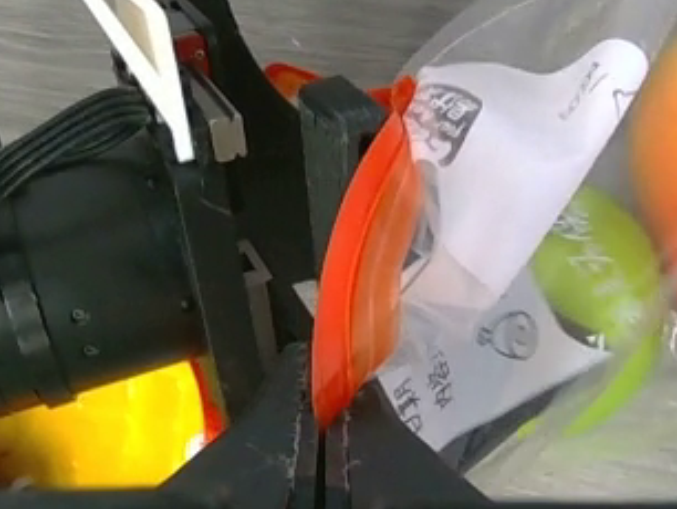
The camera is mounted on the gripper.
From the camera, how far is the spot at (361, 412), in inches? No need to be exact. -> 4
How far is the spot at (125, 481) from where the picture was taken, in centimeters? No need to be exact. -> 38
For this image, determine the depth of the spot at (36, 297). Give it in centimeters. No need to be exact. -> 18
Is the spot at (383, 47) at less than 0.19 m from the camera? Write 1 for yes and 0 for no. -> 0
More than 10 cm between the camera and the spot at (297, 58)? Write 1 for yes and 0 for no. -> 1
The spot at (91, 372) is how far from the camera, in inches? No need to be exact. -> 8
